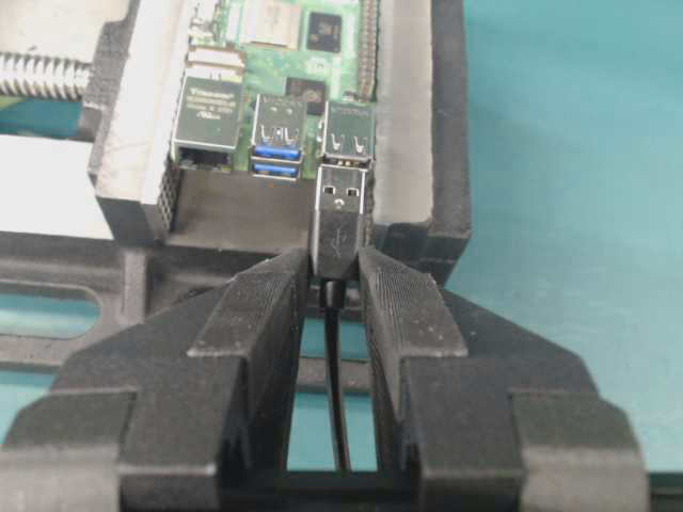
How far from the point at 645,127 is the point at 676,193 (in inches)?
1.18

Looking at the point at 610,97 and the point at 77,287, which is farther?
the point at 610,97

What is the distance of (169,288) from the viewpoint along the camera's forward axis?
0.20 m

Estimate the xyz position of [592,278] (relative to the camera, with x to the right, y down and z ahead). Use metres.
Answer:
(0.091, 0.005, 0.247)

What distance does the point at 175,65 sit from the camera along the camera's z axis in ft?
0.60

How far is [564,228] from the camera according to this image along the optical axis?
0.25 metres

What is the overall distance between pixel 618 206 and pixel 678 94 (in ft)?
0.21

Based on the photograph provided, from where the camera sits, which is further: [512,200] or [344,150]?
[512,200]

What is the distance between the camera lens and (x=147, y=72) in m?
0.18

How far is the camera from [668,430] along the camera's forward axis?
227 millimetres

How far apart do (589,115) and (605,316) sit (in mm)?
84

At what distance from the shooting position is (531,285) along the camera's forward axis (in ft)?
0.79

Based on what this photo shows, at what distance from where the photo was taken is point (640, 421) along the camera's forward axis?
0.23m

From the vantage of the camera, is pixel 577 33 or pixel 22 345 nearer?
pixel 22 345

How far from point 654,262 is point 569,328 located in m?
0.05

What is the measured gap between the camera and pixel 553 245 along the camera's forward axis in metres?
0.25

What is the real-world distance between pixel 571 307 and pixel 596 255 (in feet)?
0.08

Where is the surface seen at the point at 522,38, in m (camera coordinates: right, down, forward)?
(0.076, -0.093, 0.284)

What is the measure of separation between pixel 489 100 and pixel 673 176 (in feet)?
0.25

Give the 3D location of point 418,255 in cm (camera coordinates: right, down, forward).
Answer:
(2.3, -0.3, 19.3)

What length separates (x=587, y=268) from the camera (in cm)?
24.8
